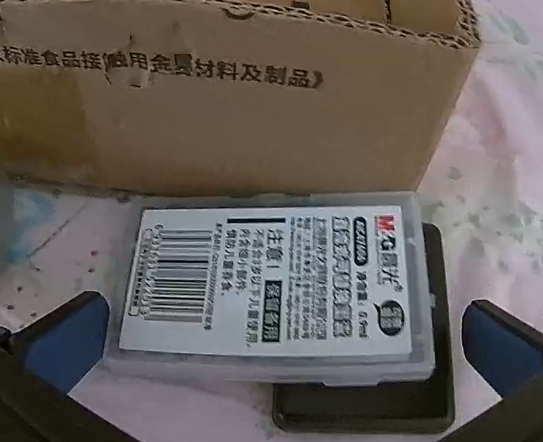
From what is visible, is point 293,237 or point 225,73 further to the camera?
point 293,237

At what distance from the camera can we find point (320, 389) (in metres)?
0.144

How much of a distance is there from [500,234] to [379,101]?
3.27 inches

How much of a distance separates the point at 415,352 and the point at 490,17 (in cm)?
19.6

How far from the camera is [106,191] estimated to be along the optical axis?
17.8cm

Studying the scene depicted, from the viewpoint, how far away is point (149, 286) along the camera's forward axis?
0.149 m

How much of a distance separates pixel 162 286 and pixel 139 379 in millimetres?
28

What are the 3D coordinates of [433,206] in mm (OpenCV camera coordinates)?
(57, -5, 187)

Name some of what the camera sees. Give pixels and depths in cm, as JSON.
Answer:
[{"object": "barcode label", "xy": [276, 287], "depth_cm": 14.6}, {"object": "cardboard box", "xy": [131, 80], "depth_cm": 13.0}]

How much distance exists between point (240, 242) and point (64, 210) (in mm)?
64

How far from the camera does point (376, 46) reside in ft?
0.378

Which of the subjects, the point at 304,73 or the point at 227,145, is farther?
the point at 227,145

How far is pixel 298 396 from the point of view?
0.143 metres

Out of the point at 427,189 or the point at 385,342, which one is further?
the point at 427,189

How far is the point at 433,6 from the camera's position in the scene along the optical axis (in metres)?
0.147

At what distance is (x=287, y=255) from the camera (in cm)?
15.1

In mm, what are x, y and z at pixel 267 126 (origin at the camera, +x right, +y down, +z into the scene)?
(-1, -24, 139)

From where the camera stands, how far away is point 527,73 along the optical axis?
232 mm
